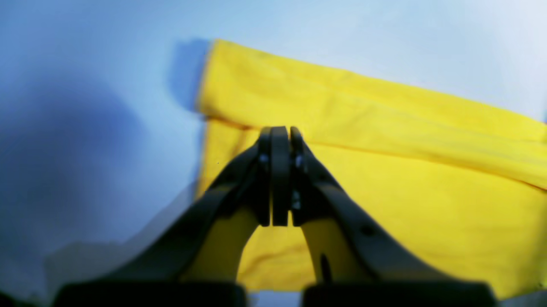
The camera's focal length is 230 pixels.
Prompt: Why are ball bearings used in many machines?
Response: They reduce friction between moving parts so that they turn smoothly.

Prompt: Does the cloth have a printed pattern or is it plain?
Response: It is plain, with no printed pattern visible.

Prompt: Of the spot at (74, 44) and the spot at (520, 33), which sits deeper in the scene?
Response: The farther one is the spot at (520, 33).

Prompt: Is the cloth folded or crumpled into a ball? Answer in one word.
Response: Folded

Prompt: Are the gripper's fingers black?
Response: Yes, they are black.

Prompt: how far away is the cloth near (384, 170) from the camera in this shot
Roughly is fine.
Response: 24cm or so.

